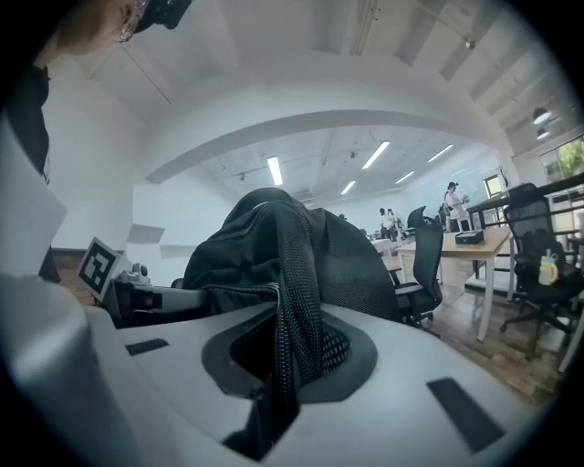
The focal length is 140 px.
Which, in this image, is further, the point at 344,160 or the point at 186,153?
the point at 344,160

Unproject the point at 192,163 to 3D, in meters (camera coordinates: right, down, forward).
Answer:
(-1.034, -0.704, 1.154)

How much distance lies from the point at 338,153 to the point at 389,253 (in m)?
3.386

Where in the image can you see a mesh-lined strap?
[292, 302]

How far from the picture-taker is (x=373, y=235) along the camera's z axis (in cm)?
621.1

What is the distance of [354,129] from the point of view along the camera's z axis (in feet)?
9.883

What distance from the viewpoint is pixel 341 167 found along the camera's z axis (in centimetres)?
499.7

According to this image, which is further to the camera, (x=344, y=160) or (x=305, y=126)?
(x=344, y=160)

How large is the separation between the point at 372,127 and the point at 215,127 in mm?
3991

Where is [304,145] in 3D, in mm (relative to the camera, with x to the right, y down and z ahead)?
(286, -2152, 3102)

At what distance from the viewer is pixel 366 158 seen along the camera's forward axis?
4565mm

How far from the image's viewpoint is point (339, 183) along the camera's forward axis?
21.361 feet

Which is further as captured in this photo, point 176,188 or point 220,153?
point 176,188

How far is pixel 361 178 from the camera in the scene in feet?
21.021

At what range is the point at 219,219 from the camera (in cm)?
297.4

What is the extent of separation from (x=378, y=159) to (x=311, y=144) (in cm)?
351.1

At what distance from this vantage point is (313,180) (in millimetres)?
5187

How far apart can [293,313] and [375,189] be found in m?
8.023
